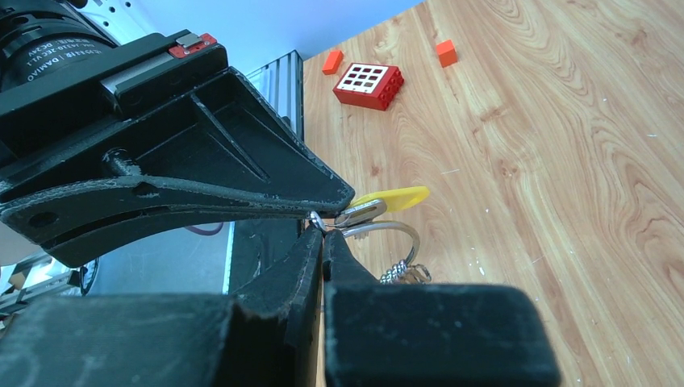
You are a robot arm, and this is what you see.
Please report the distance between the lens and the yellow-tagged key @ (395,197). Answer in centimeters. 16.7 centimeters.
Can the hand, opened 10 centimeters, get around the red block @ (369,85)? yes
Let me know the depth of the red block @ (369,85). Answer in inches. Depth: 21.3 inches.
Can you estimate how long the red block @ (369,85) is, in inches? around 4.1 inches
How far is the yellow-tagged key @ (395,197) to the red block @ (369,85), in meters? Roughly 0.410 meters.
